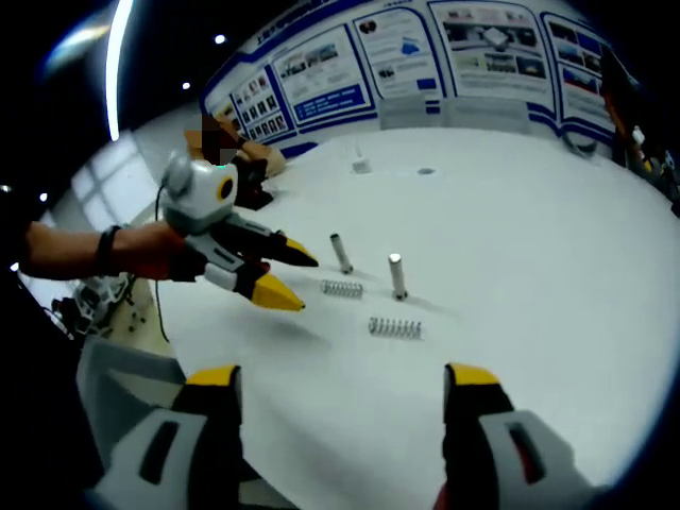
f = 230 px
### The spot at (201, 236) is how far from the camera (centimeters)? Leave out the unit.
18.2

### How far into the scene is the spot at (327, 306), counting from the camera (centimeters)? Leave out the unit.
26.2

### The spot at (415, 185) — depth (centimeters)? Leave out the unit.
42.5

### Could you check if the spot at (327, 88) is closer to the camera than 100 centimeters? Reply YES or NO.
NO

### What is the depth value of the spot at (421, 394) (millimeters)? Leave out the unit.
157

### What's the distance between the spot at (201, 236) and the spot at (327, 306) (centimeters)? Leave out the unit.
16.1

